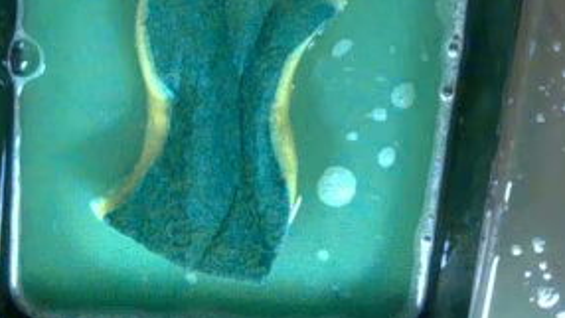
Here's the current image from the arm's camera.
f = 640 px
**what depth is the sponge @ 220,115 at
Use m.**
0.235 m, roughly.

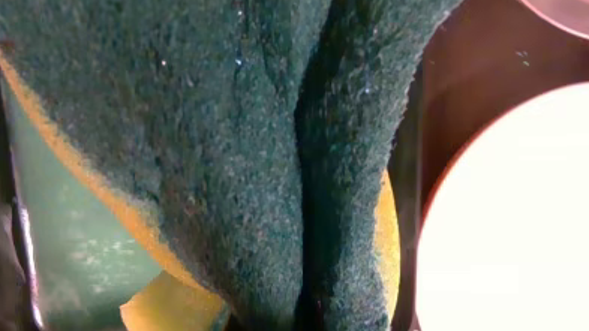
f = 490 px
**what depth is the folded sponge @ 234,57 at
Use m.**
0.079 m, roughly.

